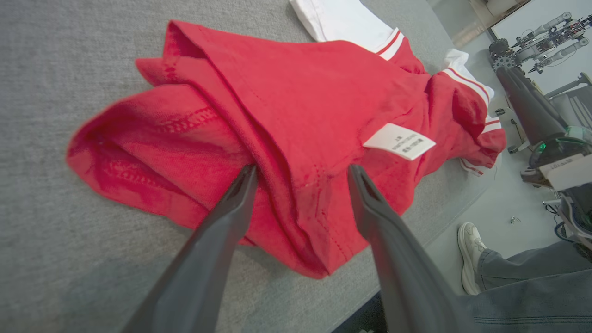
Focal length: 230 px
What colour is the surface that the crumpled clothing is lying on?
The surface is grey.
Farther one, the spot at pixel x=81, y=140 or the spot at pixel x=212, y=312?
the spot at pixel x=81, y=140
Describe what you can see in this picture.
A crumpled red garment with white trim and a white label lies on a grey surface in front of my two dark gripper fingers, with a person's leg and shoe and some robotic equipment in the background.
How far does the spot at pixel x=514, y=151 lie from the point of view of this shot? Round it.
roughly 171 cm
how far is the spot at pixel x=514, y=151 from the red cloth @ x=296, y=152 in real life
Round it.
roughly 233 cm
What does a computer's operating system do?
It manages the computer's hardware and lets other programs run on it.
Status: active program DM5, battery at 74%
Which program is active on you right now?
Program DM5.
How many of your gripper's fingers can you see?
I can see two gripper fingers.
